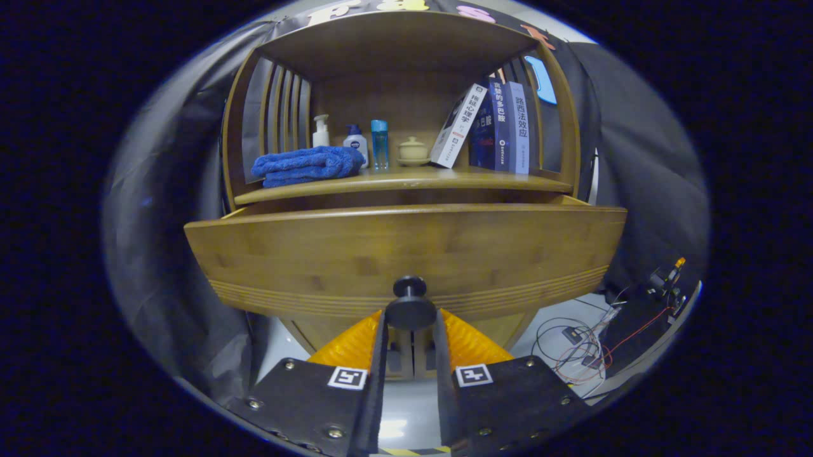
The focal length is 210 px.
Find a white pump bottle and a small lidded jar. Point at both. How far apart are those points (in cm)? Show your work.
White pump bottle: pixel (321, 132), depth ≈ 43.2 cm
Small lidded jar: pixel (413, 151), depth ≈ 44.1 cm
Difference across the image ≈ 24.7 cm
Depth difference = 44.1 − 43.2 = 0.9 cm
Total distance = √(difference across the image² + depth difference²) = √(24.7² + 0.9²) = 24.7 cm
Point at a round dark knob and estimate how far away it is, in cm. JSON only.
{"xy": [411, 303], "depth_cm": 13.1}
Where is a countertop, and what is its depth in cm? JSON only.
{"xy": [406, 181], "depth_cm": 23.8}
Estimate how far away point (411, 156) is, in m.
0.448
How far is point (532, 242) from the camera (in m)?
0.152
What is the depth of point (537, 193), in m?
0.280
